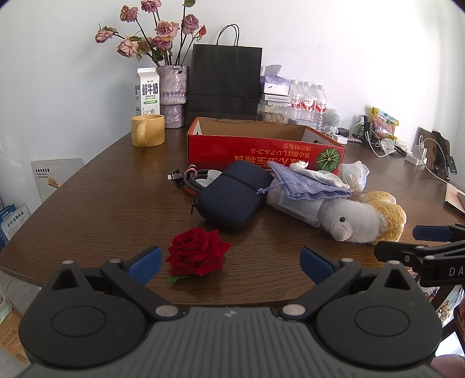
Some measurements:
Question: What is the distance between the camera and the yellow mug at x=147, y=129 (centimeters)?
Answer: 52.3 cm

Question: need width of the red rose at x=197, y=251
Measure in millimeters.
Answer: 53 mm

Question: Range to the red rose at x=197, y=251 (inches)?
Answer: 7.3 in

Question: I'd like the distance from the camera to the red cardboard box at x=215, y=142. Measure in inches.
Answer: 15.3 in

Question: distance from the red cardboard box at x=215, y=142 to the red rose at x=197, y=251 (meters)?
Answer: 0.251 m

